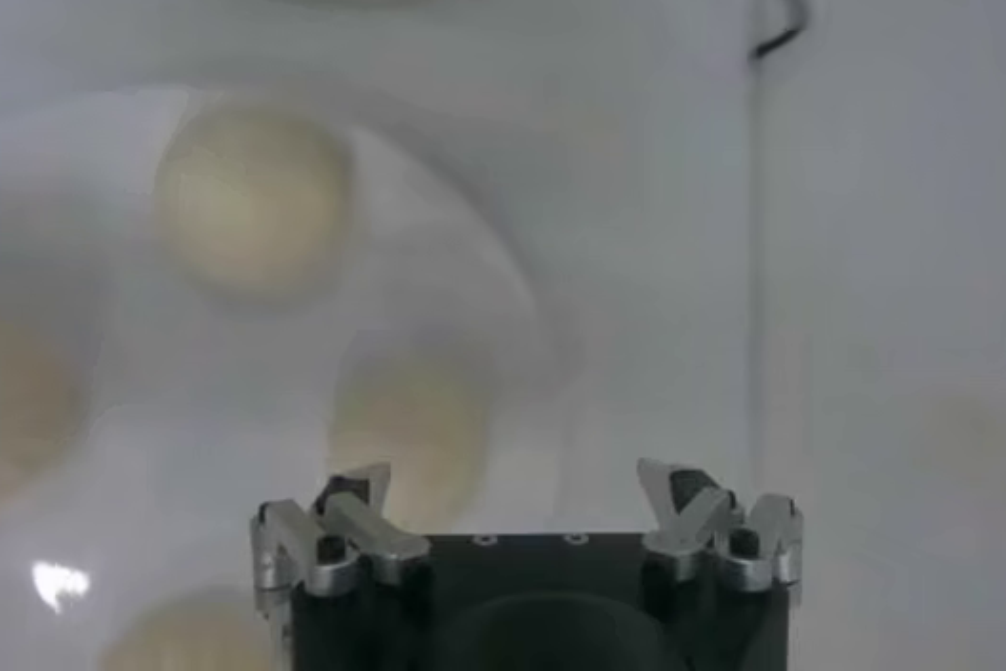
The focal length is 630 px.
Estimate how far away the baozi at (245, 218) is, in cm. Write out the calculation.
Actual span ≈ 9.6 cm
Edges: (219, 287), (285, 114)
Apparent span = √((285 - 219)² + (287 - 114)²) = 185 px
Distance from the camera = focal length × actual span / apparent span = 630 × 9.6 / 185 = 32.7 cm
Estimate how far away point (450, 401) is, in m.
0.342
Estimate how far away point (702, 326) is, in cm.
42.8
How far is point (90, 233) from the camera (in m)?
0.274
